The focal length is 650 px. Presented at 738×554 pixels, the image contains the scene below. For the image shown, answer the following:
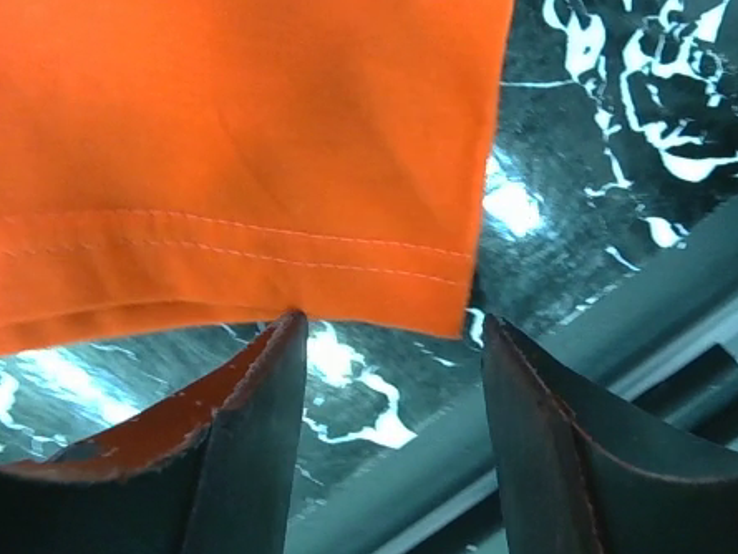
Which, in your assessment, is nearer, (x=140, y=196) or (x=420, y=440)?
(x=140, y=196)

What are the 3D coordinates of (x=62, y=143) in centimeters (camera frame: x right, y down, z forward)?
(-5.8, -2.6, 12.5)

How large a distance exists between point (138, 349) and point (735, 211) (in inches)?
6.21

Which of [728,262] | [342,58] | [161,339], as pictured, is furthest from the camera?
[728,262]

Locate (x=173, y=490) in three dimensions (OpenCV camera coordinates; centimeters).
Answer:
(-1.9, 2.1, 6.6)

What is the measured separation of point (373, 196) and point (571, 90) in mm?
48

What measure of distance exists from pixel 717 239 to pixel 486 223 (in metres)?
0.07

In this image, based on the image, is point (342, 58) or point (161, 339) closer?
point (342, 58)

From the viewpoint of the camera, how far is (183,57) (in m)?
0.12

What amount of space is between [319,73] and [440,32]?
2.5 centimetres

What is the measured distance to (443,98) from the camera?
0.423ft

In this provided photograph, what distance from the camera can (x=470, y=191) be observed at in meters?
0.14

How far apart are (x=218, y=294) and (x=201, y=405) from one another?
5.0 cm

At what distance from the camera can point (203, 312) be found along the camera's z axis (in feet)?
0.48

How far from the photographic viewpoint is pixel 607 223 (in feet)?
0.49

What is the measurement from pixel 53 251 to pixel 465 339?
0.09 meters

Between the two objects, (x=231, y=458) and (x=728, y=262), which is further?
(x=728, y=262)

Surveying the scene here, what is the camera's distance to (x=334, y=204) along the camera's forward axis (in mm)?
138

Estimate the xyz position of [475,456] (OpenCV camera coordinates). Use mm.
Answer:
(32, 53, 193)

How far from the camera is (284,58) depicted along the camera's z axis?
0.12 m

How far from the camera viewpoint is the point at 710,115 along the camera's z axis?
140 mm

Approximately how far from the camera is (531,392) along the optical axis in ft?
0.32

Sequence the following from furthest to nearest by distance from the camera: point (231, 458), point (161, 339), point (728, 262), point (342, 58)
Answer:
point (728, 262) → point (161, 339) → point (342, 58) → point (231, 458)
